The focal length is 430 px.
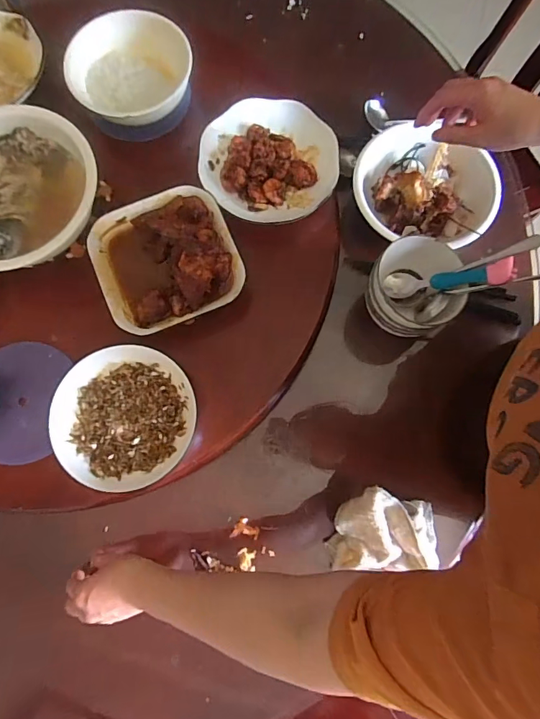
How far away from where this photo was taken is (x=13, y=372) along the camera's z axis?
1.841 ft

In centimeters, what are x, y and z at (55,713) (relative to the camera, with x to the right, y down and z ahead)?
(-74.8, 123.8, 155.0)

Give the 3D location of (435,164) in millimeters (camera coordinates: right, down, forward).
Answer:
(236, -278, 611)

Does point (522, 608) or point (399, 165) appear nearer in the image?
point (522, 608)

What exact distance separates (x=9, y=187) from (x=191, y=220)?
242mm

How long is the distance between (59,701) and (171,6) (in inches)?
81.62

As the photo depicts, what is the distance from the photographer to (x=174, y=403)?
541 mm

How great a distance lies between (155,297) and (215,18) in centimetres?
54.2

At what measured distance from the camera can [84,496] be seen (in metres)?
0.542

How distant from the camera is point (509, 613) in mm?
211

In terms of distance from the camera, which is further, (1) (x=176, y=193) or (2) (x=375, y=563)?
(1) (x=176, y=193)

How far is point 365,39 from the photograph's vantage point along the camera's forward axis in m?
0.729

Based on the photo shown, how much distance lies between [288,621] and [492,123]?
50.2cm

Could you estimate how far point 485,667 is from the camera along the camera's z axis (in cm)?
21.3

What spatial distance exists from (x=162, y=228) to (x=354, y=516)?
427mm

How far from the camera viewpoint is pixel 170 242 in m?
0.565

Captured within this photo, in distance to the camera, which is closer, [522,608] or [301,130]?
[522,608]

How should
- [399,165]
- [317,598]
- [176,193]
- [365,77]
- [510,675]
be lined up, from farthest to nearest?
[365,77]
[399,165]
[176,193]
[317,598]
[510,675]

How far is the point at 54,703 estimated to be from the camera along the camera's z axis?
5.115ft

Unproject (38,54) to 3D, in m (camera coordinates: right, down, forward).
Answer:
(-0.339, -0.447, 0.633)

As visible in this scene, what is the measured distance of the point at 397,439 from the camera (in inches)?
40.21

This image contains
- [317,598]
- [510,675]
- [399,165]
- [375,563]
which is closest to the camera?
[510,675]

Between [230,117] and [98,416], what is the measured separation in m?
0.444
